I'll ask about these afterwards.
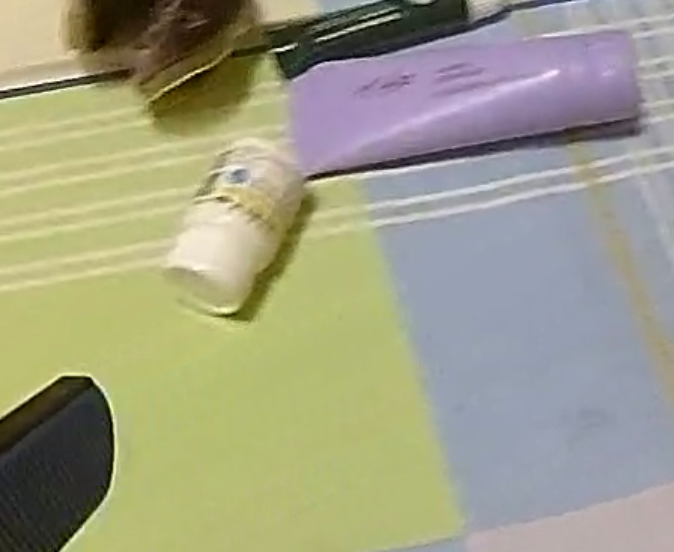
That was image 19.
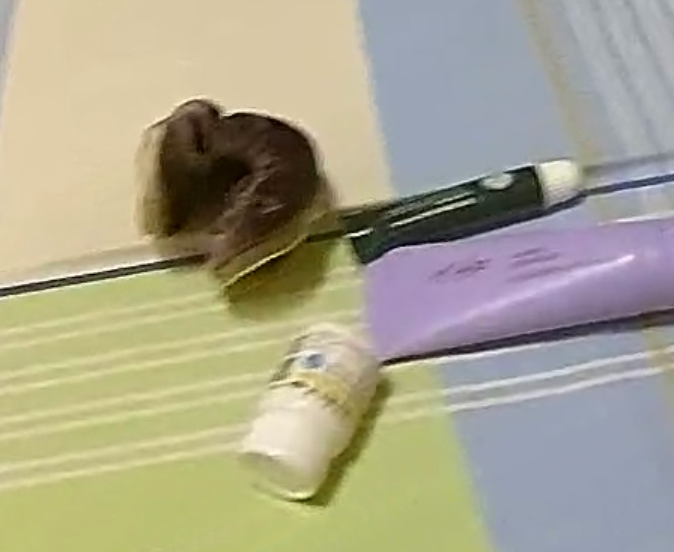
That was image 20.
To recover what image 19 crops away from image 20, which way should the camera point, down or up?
Up.
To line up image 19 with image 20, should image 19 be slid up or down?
Down.
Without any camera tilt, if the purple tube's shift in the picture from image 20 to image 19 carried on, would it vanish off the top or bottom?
Top.
